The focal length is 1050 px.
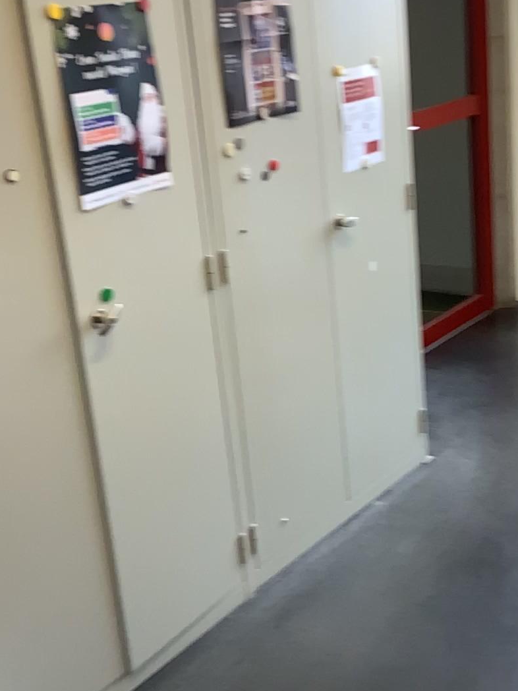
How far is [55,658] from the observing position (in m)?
2.43

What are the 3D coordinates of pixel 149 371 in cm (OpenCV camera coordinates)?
(-27, 6, 258)

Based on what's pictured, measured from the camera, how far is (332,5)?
3.03 m

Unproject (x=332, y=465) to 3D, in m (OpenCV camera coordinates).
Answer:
(0.23, 0.38, 3.35)

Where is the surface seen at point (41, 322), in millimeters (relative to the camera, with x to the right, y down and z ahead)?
(-473, -51, 2282)

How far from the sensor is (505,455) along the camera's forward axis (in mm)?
3672

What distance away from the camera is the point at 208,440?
2.82 meters

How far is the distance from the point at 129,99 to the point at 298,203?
758 mm

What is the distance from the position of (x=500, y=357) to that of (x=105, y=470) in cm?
256

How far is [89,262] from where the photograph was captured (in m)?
2.37

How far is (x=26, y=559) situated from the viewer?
2.33 meters

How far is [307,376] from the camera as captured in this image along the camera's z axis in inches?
126

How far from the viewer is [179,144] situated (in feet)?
8.50

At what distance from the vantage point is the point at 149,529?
8.71 ft

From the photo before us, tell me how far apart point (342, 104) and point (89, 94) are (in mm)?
1043
